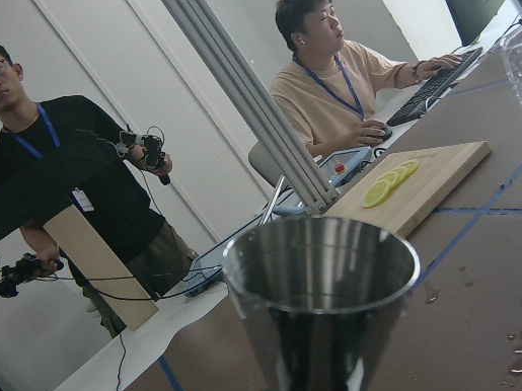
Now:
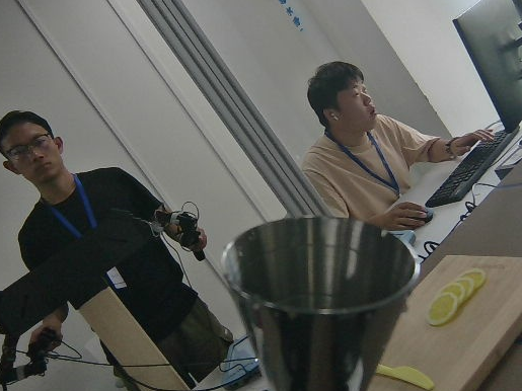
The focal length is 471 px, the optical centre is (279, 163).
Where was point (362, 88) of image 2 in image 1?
[330, 11]
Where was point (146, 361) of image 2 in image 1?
[111, 274]
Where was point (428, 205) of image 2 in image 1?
[388, 124]
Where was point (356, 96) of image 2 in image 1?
[323, 19]
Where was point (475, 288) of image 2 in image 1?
[407, 174]
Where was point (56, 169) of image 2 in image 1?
[15, 96]
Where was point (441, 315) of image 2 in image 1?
[374, 198]
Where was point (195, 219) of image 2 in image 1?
[160, 142]
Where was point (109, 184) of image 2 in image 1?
[74, 112]
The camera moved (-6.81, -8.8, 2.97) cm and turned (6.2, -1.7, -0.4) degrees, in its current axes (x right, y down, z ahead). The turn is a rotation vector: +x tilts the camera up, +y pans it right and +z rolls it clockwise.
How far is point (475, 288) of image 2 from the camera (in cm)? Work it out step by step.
Match in image 1: (407, 174)
Lens distortion: small
Corrected for the turn = (407, 174) rotated by (-6.2, 1.7, 0.4) degrees = (423, 227)
Parallax in y = 227 − 288 = -61 px
Pixels from centre = 227 − 163 = 64 px
Depth = (focal length × move down − pixels from centre × move ahead) ÷ parallax = (471 × (-8.8) − 64 × 2.97) ÷ (-61) = (-4144.8 − 190.08) ÷ (-61) = -4334.88 ÷ (-61) = 71.1 cm
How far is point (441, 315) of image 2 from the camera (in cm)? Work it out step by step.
Match in image 1: (374, 198)
Lens distortion: small
Corrected for the turn = (374, 198) rotated by (-6.2, 1.7, 0.4) degrees = (390, 251)
Parallax in y = 251 − 315 = -64 px
Pixels from centre = 251 − 163 = 88 px
Depth = (focal length × move down − pixels from centre × move ahead) ÷ parallax = (471 × (-8.8) − 88 × 2.97) ÷ (-64) = (-4144.8 − 261.36) ÷ (-64) = -4406.16 ÷ (-64) = 68.8 cm
